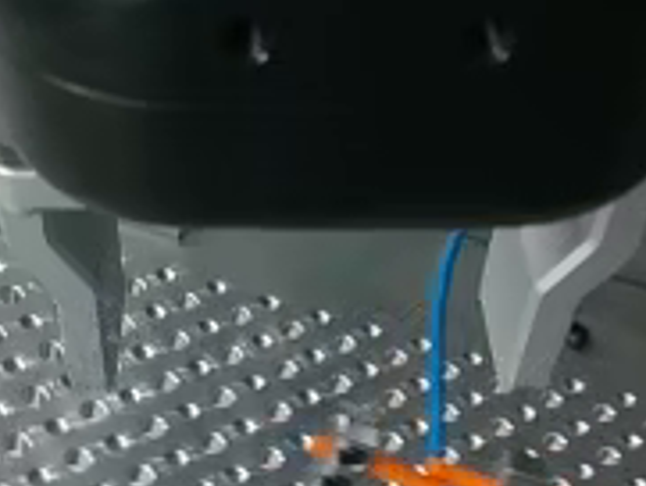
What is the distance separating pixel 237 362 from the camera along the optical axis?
0.384 meters

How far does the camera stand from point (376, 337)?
0.408m

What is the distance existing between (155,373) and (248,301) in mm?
52

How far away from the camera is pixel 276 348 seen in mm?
390

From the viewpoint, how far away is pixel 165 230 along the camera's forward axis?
41.5 centimetres

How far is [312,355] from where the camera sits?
39.5 cm

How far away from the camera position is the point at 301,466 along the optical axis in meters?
0.356

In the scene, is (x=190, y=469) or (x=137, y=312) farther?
(x=137, y=312)

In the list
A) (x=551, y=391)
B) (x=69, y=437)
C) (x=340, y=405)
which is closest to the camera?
(x=69, y=437)

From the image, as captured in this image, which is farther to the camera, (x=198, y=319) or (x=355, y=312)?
(x=355, y=312)

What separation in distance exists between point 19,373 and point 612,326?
0.781 feet

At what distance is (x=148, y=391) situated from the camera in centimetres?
36.0

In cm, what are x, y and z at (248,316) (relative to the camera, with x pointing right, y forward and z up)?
(-2.8, 39.9, -2.7)

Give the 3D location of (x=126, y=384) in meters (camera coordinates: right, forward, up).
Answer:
(-0.066, 0.359, -0.047)

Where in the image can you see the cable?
(440,326)

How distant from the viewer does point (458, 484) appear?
15.9cm

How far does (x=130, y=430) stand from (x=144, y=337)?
41mm
